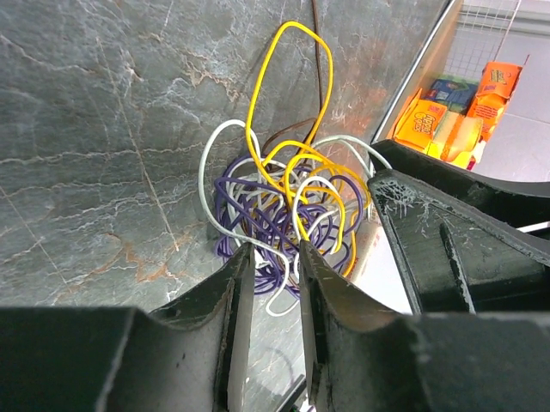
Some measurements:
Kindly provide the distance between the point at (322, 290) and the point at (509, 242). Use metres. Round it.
0.09 meters

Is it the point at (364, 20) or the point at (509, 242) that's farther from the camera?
the point at (364, 20)

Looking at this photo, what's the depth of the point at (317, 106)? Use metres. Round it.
0.22 meters

